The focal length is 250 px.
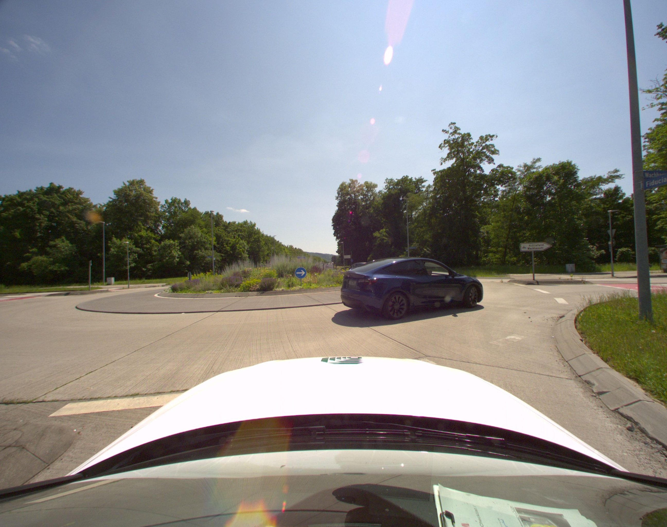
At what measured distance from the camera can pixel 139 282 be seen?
35940 millimetres

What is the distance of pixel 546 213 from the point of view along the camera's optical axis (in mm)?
27781

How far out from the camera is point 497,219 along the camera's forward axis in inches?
1415

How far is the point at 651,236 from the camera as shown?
38.2 metres

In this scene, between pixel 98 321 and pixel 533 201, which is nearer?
pixel 98 321

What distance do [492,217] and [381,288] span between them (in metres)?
37.9

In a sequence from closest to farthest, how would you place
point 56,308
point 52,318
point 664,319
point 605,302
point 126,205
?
point 664,319
point 605,302
point 52,318
point 56,308
point 126,205

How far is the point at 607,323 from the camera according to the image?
483 centimetres

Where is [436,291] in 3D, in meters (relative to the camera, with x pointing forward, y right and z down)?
(6.99, 2.76, 0.80)

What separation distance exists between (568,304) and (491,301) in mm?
2176

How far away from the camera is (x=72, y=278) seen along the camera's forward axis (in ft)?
125

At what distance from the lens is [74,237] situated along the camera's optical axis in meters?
42.4

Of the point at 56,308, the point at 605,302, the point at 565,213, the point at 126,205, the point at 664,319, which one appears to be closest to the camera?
the point at 664,319

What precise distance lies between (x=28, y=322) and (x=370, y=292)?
10390 mm

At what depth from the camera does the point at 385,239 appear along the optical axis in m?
51.5

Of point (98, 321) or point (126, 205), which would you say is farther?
point (126, 205)

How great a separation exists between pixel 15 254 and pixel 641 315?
64.0m

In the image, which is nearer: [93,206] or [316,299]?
[316,299]

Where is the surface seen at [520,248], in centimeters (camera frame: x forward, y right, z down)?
(1554, 1138, -81)

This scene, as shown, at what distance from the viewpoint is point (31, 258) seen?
124ft

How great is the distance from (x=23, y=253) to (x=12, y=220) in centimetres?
566

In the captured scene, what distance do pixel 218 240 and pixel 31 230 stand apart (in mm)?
27551

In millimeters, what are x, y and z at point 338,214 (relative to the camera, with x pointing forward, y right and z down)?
(61384, 47, -11565)
